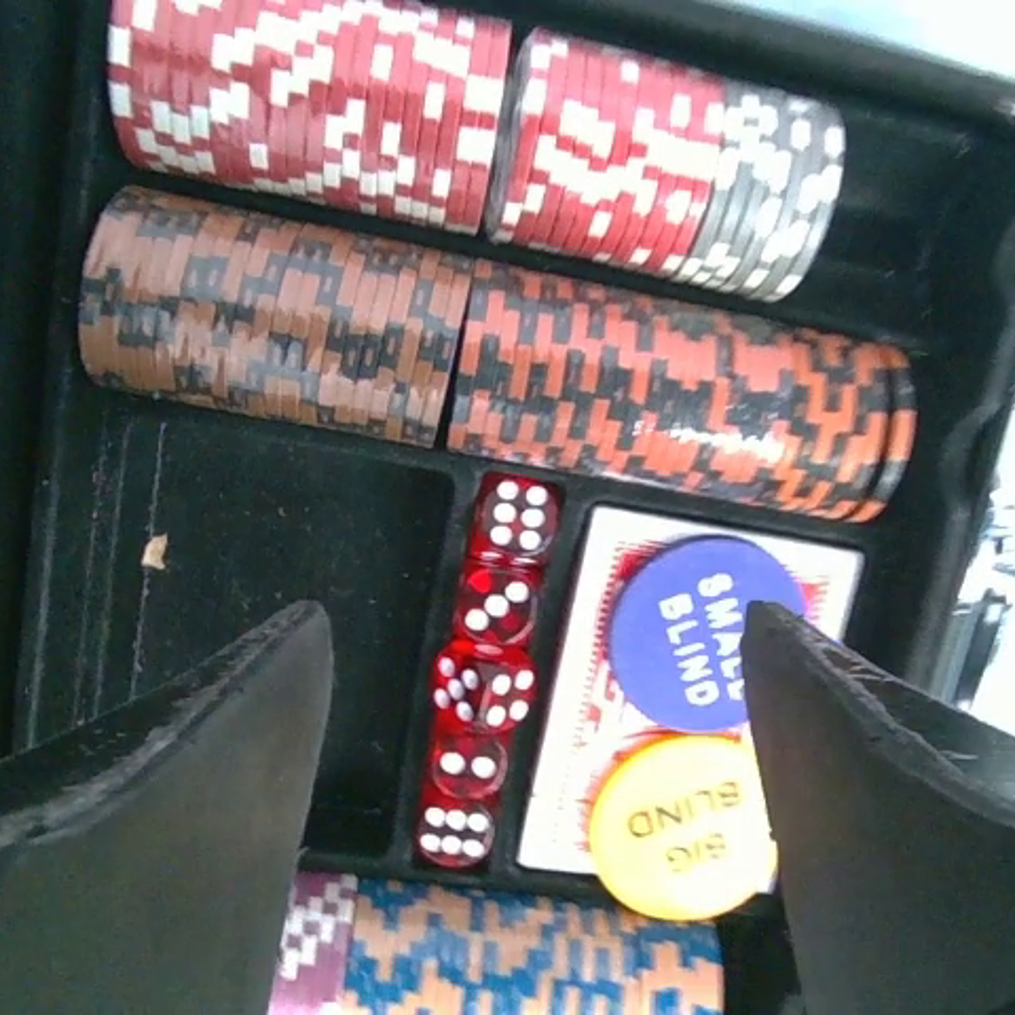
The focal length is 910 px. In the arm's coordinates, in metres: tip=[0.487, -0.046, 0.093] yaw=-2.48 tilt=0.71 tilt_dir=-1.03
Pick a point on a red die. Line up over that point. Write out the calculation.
Red die: pixel (517, 502)
Going straight down, the gripper lands at: (512, 548)
Gap right in the picture ≈ 0.002 m
Gap up in the picture ≈ 0.010 m
Picture right, in the arm's axes = (cos(yaw), sin(yaw)) = (cos(-2.48), sin(-2.48)) = (-0.789, -0.614)
Picture up, in the arm's axes = (-sin(yaw), cos(yaw)) = (0.614, -0.789)
Move = gap right × picture right + gap up × picture up = 0.002 × (-0.789, -0.614) + 0.010 × (0.614, -0.789) = (0.005, -0.009) m
New position = tip + move = (0.487, -0.046) + (0.005, -0.009) = (0.492, -0.055) m
Length of the move = √(0.005² + (-0.009)²) = 0.010 m
Lined up already (within 0.02 m)? 0.010 < 0.02, so yes
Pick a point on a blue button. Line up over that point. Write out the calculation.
Blue button: pixel (709, 576)
Going straight down, the gripper lands at: (512, 548)
Gap right in the picture ≈ 0.044 m
Gap up in the picture ≈ -0.007 m
Picture right, in the arm's axes = (cos(yaw), sin(yaw)) = (cos(-2.48), sin(-2.48)) = (-0.789, -0.614)
Picture up, in the arm's axes = (-sin(yaw), cos(yaw)) = (0.614, -0.789)
Move = gap right × picture right + gap up × picture up = 0.044 × (-0.789, -0.614) + (-0.007) × (0.614, -0.789) = (-0.039, -0.021) m
New position = tip + move = (0.487, -0.046) + (-0.039, -0.021) = (0.448, -0.067) m
Length of the move = √((-0.039)² + (-0.021)²) = 0.044 m
Lined up already (within 0.02 m)? 0.044 ≥ 0.02, so no
